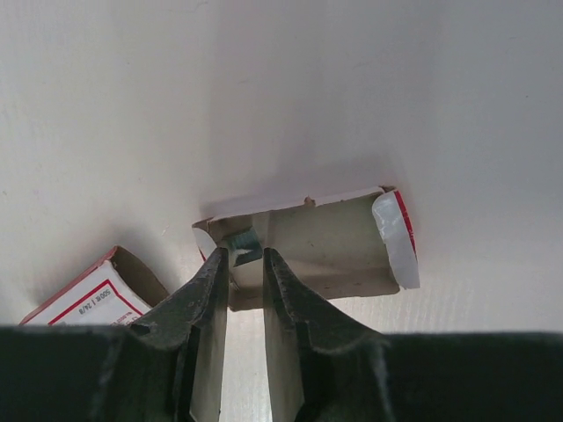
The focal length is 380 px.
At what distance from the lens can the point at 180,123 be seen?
144 mm

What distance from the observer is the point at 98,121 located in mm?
147

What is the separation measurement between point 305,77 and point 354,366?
0.381ft

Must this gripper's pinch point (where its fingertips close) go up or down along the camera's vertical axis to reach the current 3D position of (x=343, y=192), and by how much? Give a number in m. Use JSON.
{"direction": "up", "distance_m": 0.024}

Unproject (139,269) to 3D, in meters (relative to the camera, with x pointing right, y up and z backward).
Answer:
(-0.062, -0.026, -0.161)

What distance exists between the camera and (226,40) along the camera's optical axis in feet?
0.439

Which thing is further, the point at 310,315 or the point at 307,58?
the point at 307,58

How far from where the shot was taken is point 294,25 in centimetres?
13.0

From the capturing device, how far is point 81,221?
0.161 meters

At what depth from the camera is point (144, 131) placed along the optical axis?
14.6 centimetres

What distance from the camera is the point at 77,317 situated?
0.512 ft

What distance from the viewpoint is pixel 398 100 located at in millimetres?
134

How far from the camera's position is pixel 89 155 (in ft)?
0.497

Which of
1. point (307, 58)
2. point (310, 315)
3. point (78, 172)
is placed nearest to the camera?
point (310, 315)

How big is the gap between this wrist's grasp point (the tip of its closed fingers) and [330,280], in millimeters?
36

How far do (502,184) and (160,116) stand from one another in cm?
12.8

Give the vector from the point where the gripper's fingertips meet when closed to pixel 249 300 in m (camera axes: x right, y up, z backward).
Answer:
(0.001, -0.020, -0.011)

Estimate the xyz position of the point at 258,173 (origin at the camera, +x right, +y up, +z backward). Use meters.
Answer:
(-0.009, 0.015, -0.147)

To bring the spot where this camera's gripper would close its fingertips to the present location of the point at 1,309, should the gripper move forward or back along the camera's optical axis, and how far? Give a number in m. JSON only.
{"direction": "forward", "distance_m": 0.033}

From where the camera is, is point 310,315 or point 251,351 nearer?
point 310,315

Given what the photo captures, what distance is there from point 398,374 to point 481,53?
0.420 feet

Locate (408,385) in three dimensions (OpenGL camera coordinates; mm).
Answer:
(10, -14, -32)

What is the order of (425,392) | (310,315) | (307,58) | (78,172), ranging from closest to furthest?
(425,392)
(310,315)
(307,58)
(78,172)

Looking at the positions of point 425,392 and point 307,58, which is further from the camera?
point 307,58

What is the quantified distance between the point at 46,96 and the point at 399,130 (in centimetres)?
13.9

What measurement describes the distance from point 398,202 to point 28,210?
158mm

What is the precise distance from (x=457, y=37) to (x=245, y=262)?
0.109 meters
